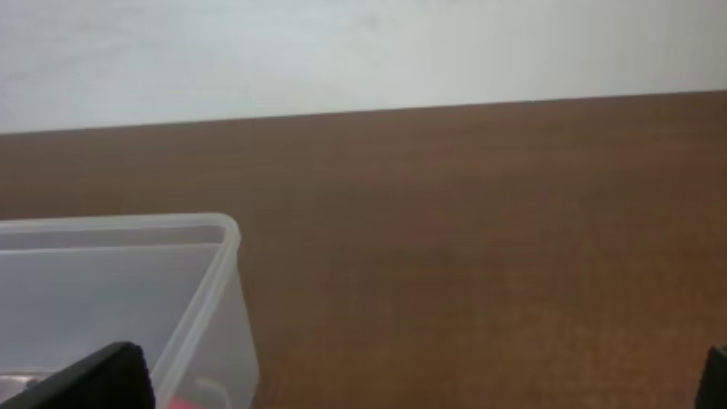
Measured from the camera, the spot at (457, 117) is 59.2 centimetres away.
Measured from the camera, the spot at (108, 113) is 68.6 centimetres away.
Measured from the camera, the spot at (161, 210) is 51.3 centimetres away.
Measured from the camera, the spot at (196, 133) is 64.8 centimetres away.
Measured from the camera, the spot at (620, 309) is 33.5 centimetres away.
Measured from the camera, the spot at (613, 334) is 32.0 centimetres away.
